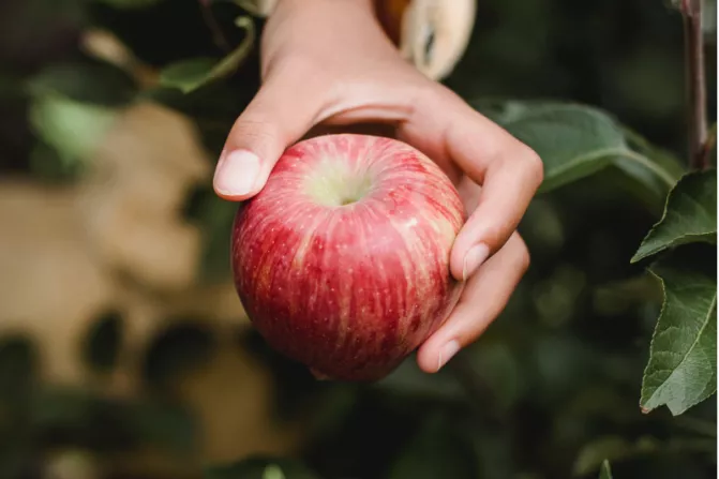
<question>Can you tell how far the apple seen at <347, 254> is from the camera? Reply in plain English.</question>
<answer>It's 38.4 cm away.</answer>
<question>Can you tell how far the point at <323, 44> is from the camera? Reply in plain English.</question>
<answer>It's 43.9 cm away.</answer>
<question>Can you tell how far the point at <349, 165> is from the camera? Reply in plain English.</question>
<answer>It's 41.5 cm away.</answer>
